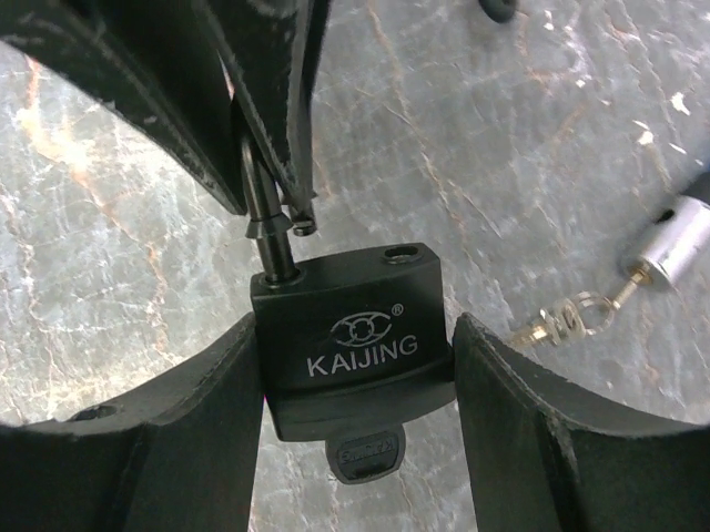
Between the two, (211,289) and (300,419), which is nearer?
(300,419)

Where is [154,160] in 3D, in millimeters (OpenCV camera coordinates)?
(-90, -47, 217)

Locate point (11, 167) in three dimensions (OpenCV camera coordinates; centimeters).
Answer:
(-15.1, -4.3, 21.3)

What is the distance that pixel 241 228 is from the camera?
219mm

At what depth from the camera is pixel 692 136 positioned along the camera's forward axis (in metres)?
0.232

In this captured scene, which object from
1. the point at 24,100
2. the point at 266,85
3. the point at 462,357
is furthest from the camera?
the point at 24,100

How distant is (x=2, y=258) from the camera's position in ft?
0.698

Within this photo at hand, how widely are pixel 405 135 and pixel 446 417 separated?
13.3cm

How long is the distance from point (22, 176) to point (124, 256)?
5.6 cm

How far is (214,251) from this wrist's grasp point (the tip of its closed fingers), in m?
0.098

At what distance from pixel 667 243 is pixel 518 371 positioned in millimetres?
156

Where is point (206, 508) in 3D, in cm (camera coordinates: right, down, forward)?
(-2.6, 4.3, 8.5)

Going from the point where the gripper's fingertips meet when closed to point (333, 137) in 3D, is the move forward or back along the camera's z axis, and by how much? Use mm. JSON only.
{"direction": "forward", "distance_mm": 72}

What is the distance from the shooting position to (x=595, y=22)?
0.230 m

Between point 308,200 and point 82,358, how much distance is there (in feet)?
0.474

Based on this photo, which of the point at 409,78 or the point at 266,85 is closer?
the point at 266,85

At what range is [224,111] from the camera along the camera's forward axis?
126 mm

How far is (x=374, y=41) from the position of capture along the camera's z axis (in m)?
0.223

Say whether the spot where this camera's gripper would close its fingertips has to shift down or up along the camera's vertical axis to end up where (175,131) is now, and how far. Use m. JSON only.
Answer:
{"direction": "up", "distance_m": 0.046}

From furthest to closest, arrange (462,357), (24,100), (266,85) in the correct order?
(24,100), (462,357), (266,85)

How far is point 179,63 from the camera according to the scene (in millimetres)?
101

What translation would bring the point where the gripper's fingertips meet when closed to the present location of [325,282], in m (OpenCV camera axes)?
(-0.010, -0.013, -0.021)

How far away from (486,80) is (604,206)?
0.084 m

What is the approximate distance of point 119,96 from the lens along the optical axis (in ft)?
0.301

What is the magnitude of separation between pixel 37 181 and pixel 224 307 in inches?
3.90

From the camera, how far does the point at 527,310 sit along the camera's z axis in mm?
226
